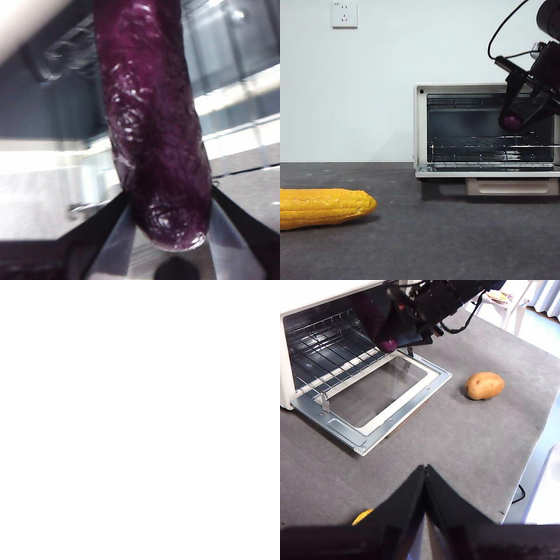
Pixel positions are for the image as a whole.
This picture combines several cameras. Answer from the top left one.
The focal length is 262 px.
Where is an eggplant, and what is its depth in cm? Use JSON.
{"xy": [154, 125], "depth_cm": 9.3}
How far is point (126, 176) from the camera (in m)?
0.101
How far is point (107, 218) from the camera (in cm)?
9.2
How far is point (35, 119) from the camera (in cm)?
22.9
